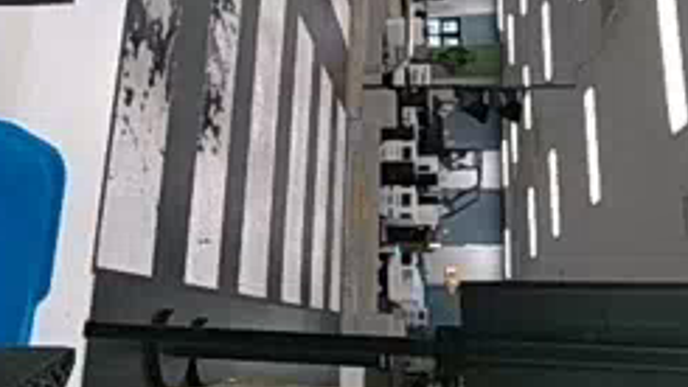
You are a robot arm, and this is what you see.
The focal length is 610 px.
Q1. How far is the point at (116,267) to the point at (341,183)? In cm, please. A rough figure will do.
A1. ~462 cm

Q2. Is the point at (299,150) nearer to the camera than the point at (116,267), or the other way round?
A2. the point at (116,267)

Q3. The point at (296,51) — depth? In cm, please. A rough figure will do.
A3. ~468 cm

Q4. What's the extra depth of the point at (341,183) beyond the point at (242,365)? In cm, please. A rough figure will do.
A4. ~324 cm

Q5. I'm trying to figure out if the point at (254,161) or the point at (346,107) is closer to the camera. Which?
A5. the point at (254,161)

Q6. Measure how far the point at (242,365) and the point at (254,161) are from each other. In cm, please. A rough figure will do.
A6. ~119 cm

